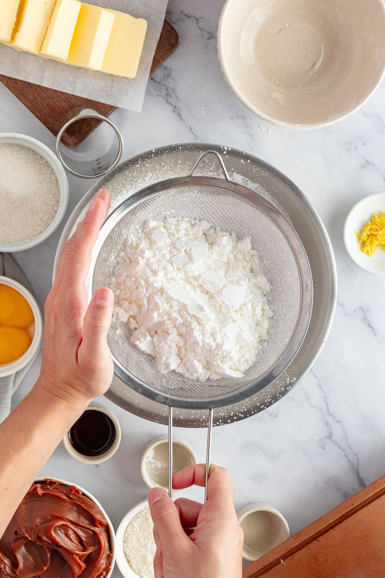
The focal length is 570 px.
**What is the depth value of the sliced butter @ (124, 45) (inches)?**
20.5 inches

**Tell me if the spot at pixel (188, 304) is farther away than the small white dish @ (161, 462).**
no

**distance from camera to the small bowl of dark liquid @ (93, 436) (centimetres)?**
57.7 centimetres

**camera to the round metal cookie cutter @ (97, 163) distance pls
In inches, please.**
21.6 inches

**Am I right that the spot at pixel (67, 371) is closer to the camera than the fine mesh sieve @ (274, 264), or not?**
yes

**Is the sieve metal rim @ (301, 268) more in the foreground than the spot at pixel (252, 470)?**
yes

